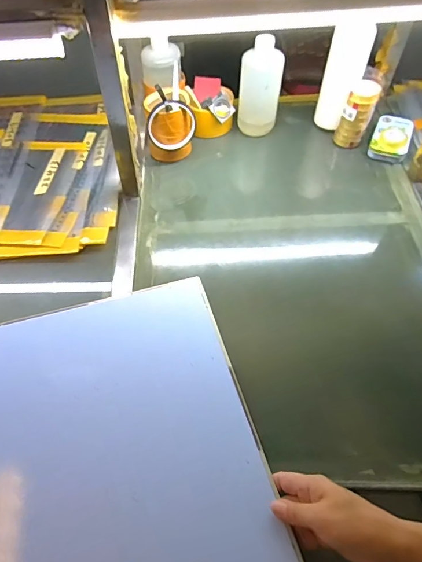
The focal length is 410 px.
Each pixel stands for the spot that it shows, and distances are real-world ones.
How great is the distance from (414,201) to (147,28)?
0.543 m

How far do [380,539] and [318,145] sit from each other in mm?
712

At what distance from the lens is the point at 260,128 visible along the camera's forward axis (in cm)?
82.4

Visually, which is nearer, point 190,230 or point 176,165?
point 190,230

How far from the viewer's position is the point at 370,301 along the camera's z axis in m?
0.619

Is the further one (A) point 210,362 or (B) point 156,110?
(B) point 156,110

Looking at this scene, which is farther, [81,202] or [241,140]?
[241,140]

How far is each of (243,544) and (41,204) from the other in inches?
23.39

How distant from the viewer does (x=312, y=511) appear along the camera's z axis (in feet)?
1.282

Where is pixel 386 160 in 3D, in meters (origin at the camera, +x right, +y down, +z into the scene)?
(0.306, -0.213, 0.766)

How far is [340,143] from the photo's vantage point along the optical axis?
0.801m

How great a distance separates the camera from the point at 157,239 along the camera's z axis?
2.218 ft

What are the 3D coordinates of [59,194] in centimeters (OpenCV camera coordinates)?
(-27.5, -15.7, 71.2)

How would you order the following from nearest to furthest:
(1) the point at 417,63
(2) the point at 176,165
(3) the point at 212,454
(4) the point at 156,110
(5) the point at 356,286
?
(3) the point at 212,454, (5) the point at 356,286, (4) the point at 156,110, (2) the point at 176,165, (1) the point at 417,63

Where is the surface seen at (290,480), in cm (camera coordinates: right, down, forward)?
(8.2, 21.1, 43.7)

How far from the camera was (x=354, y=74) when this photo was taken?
769mm

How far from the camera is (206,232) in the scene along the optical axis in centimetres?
68.1

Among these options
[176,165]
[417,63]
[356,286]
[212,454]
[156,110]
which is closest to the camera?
[212,454]

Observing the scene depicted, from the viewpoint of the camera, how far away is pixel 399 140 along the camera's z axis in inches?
30.45

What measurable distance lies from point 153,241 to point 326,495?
0.438 m

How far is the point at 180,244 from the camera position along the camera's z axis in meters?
0.663

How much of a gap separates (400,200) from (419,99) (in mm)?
308

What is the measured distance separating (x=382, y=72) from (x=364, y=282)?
1.556 ft
